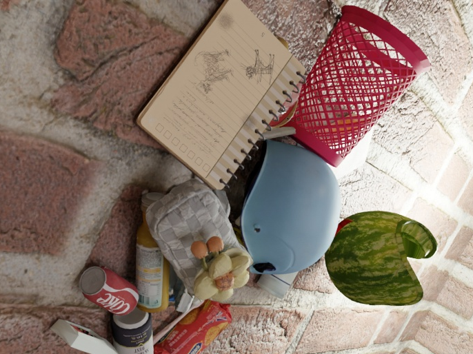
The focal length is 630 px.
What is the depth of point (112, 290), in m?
0.907
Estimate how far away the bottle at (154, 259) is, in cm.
96.5
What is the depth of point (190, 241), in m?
0.846
